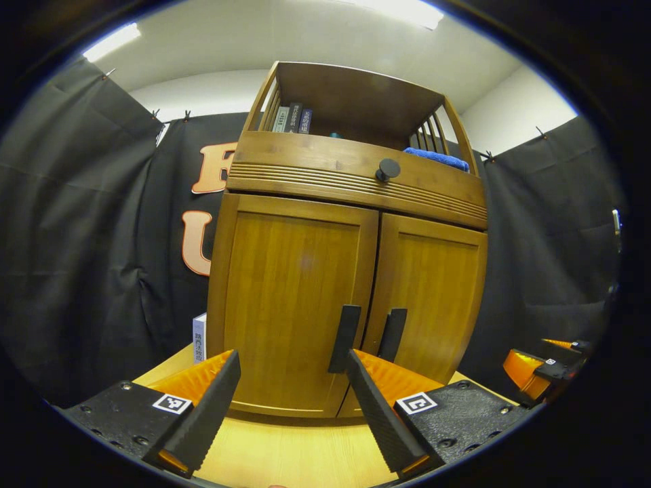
Which lies at the greater depth: the blue cloth at pixel [438, 158] or the round black knob at pixel [387, 169]? The blue cloth is deeper.
Which lies at the greater depth: the spot at [287, 94] or the spot at [344, 242]? The spot at [287, 94] is deeper.
Which lies at the greater depth: the spot at [283, 236] or the spot at [143, 364]? The spot at [143, 364] is deeper.
How far back from the lens is the shoe cabinet at pixel [348, 190]? No need to be exact. It's roughly 37 centimeters from the lens.
What's the range from the camera to the spot at [443, 337]? No need to be exact. Roughly 37 centimeters.
What's the distance to the spot at [447, 300] from the camera position? No need to be exact. The spot at [447, 300] sits about 38 centimeters away.
I'd like to know the distance between the spot at [143, 364] and the blue cloth at pixel [438, 158]. No need to be exact. approx 148 centimeters
